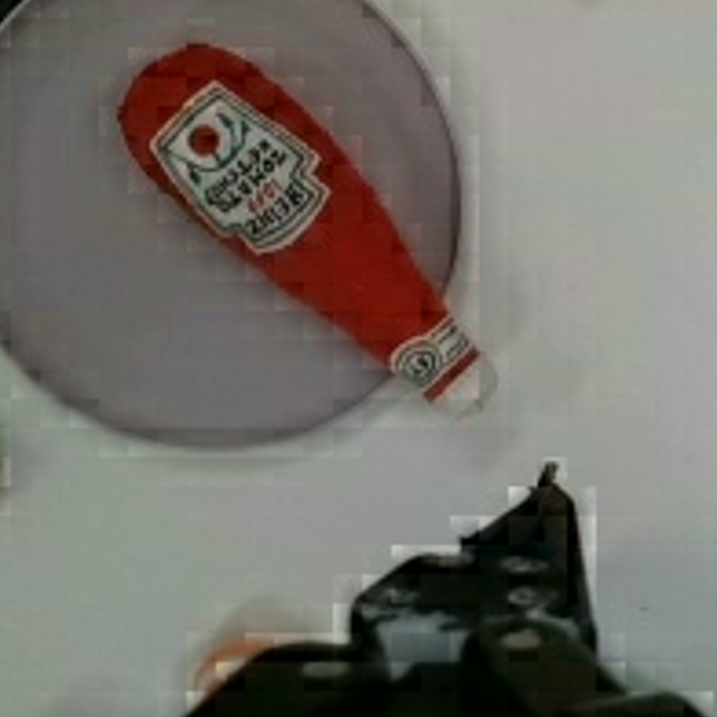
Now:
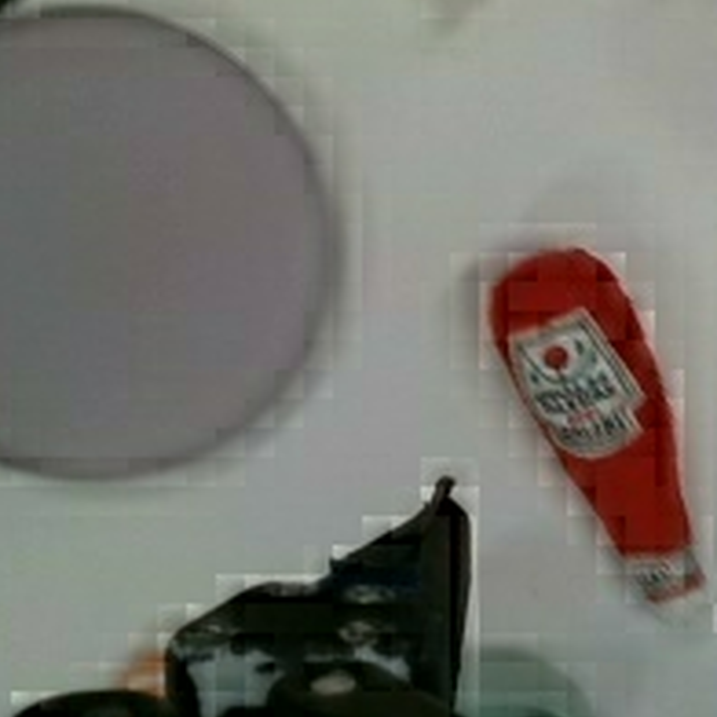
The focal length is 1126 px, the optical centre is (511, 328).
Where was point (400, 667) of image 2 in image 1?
on the gripper
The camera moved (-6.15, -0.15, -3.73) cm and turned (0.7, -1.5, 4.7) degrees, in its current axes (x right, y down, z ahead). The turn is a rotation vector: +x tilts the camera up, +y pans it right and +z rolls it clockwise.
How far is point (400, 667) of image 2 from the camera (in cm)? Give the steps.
Match in image 1: it moves with the camera, so can't triangulate
Depth ≈ 10.9 cm
